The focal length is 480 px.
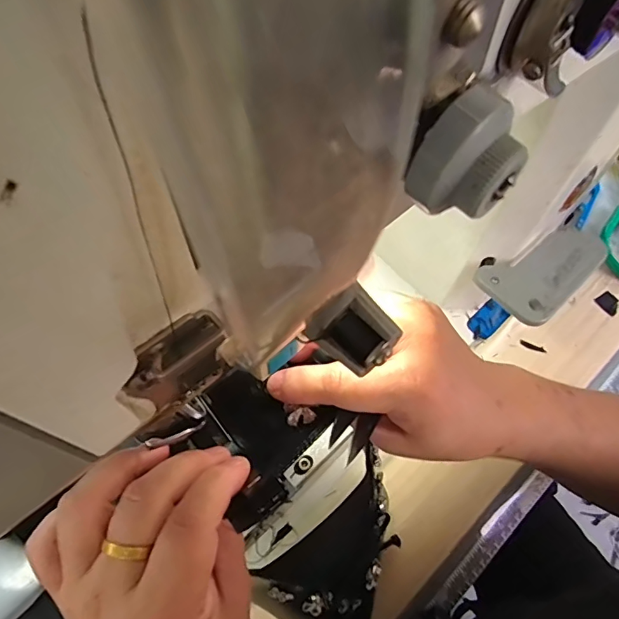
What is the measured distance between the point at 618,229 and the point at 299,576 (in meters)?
0.495

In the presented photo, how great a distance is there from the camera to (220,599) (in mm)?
195

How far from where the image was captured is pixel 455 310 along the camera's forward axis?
1.570ft

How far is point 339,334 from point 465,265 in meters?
0.320

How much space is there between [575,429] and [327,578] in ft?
0.580

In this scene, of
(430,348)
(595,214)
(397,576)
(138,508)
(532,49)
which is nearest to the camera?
(532,49)

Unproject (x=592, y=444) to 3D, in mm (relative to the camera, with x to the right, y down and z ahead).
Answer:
(165, 78, 263)

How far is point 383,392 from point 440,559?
0.235m

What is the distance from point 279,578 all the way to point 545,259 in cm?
32.9

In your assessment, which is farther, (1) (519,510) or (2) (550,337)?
(2) (550,337)

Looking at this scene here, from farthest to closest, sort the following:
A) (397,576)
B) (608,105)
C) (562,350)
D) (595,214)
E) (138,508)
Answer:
(595,214) → (562,350) → (397,576) → (608,105) → (138,508)

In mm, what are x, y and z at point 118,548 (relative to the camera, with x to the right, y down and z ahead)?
(-73, 92, 182)

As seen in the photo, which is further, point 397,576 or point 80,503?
point 397,576

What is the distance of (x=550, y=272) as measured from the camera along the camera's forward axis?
15.88 inches

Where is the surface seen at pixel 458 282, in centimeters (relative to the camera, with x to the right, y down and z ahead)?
(13.9, -2.4, 44.3)

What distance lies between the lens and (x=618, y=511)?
324mm

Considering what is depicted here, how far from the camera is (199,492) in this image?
194 mm

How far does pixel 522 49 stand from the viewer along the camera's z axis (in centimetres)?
12.9

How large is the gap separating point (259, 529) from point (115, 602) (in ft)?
0.747

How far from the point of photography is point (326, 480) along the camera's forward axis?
40.1 cm

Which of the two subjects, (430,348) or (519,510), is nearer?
(430,348)

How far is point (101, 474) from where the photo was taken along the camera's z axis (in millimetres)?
202

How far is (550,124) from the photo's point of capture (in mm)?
279
